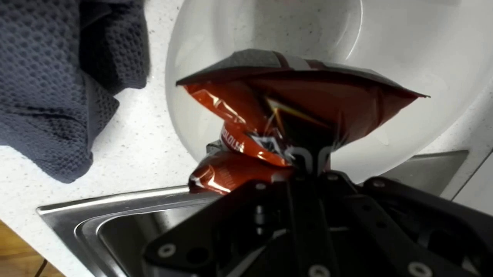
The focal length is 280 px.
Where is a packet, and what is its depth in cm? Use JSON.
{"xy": [298, 106], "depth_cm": 12.5}
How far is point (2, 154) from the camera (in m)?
0.259
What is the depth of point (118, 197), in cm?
31.8
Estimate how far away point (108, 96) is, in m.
0.191
